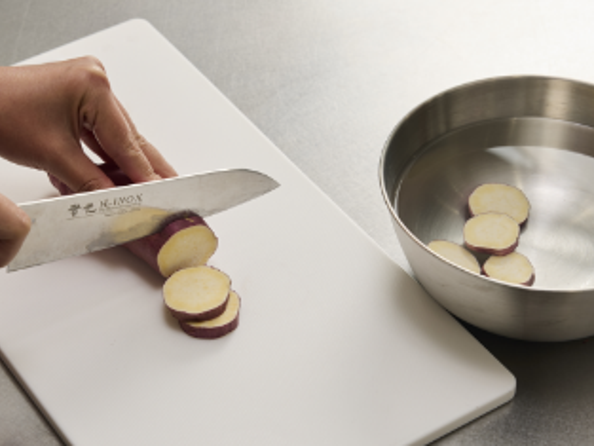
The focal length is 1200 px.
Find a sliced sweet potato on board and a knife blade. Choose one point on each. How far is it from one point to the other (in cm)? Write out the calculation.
Sliced sweet potato on board: pixel (167, 240), depth ≈ 75.0 cm
Knife blade: pixel (129, 213), depth ≈ 75.1 cm
Difference across the image ≈ 2.9 cm
Depth difference = 75.1 - 75.0 = 0.1 cm
Distance = √(difference across the image² + depth difference²) = √(2.9² + 0.1²) = 2.9 cm
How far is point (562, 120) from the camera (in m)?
0.78
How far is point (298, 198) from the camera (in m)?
0.81
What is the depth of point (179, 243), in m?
0.75
